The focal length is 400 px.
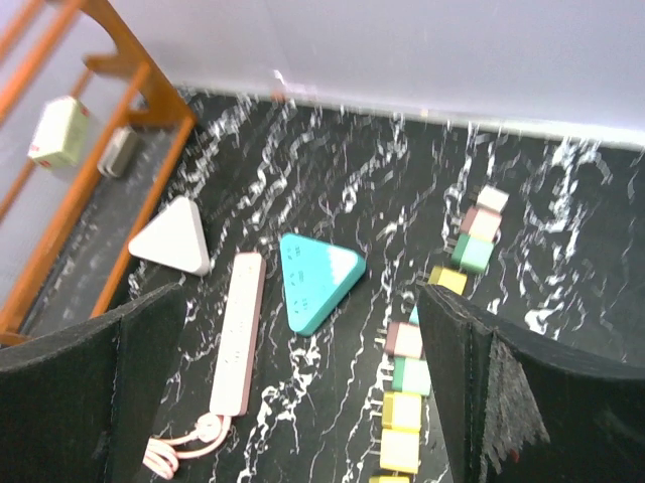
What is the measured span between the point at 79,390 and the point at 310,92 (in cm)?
74.6

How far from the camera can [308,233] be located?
62.8cm

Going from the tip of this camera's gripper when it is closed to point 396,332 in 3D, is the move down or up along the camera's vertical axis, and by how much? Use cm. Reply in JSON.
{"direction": "down", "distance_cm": 9.4}

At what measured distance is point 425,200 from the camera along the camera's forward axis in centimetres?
60.0

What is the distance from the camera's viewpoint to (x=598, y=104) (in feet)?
1.798

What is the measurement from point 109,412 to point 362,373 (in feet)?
1.486

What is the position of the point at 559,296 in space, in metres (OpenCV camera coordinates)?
(0.297, 0.064, 0.494)

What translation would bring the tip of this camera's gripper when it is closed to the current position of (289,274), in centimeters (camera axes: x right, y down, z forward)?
(-4.0, 2.5, 42.1)

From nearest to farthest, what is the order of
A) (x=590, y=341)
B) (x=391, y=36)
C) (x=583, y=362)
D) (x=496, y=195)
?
(x=583, y=362), (x=590, y=341), (x=496, y=195), (x=391, y=36)

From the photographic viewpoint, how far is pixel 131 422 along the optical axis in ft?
0.344

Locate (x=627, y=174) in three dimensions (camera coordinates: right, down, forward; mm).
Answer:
(417, -97, 537)

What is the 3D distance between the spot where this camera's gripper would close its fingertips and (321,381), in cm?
41.0

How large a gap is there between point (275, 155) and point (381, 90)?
0.714 ft

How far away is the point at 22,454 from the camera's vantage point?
0.067 m

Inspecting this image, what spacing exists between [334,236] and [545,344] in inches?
20.89

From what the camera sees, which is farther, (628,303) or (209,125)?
(209,125)

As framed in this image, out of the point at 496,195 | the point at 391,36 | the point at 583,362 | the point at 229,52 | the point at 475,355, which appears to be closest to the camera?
the point at 583,362

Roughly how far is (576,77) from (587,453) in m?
0.610

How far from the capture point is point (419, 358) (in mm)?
484

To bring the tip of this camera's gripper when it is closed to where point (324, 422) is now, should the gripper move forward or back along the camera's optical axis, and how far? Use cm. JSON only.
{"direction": "forward", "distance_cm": 35.4}

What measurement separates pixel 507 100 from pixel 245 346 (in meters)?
0.534

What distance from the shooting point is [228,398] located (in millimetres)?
518

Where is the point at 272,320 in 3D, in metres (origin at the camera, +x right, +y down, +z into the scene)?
(-0.074, 0.110, 0.581)

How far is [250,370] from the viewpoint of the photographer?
54.2 cm

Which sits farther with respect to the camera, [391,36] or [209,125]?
[209,125]

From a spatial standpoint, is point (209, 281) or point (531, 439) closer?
point (531, 439)

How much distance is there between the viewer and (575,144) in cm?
57.5
